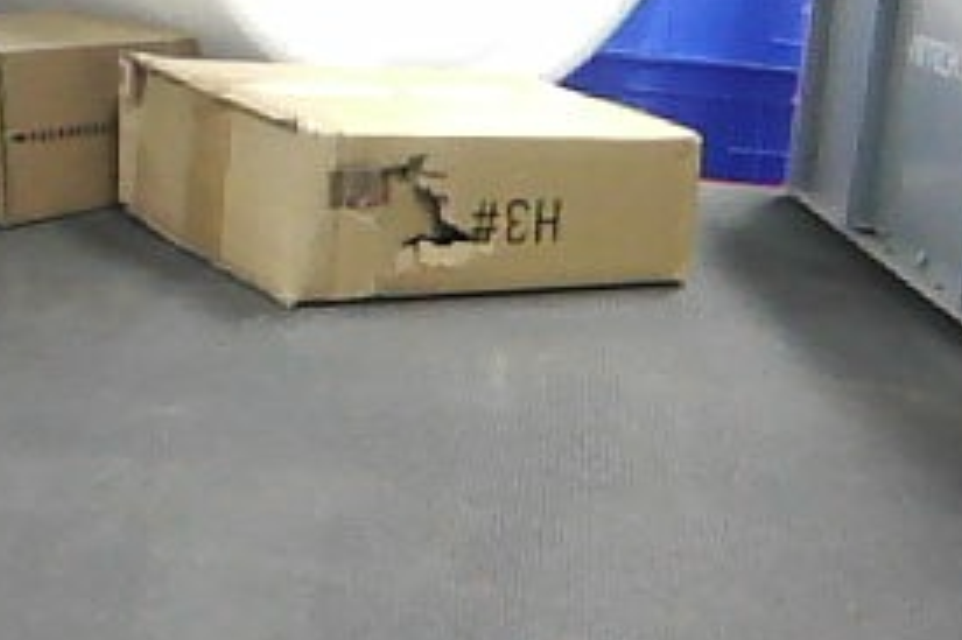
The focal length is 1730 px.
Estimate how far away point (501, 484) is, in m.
0.647
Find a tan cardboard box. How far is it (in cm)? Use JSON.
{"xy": [316, 180], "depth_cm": 83.2}
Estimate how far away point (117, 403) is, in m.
0.687
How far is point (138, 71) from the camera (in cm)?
95.8
